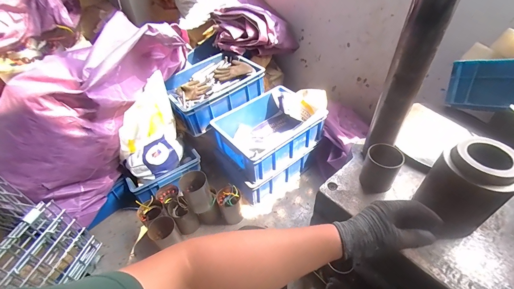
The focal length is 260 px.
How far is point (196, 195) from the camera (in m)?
0.878
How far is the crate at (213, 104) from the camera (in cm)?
114.6
